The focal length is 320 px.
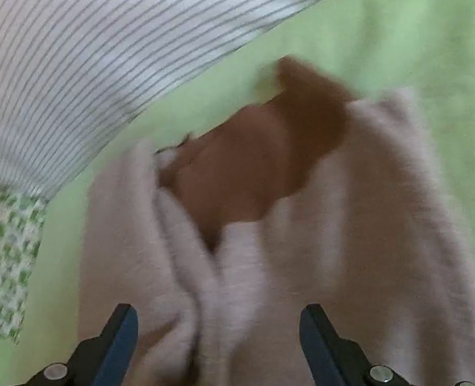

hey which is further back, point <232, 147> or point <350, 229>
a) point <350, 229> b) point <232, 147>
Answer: b
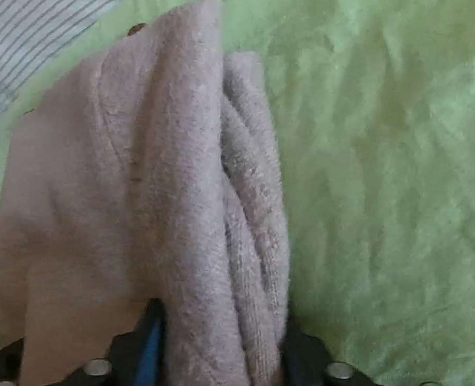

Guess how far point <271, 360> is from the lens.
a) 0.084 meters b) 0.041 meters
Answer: a
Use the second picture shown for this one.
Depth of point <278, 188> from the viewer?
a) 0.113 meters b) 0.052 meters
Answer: a
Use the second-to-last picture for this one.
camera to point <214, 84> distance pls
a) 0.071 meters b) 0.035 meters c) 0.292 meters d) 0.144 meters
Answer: c
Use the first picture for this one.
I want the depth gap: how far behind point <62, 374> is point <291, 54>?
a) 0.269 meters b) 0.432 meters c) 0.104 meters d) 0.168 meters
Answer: d
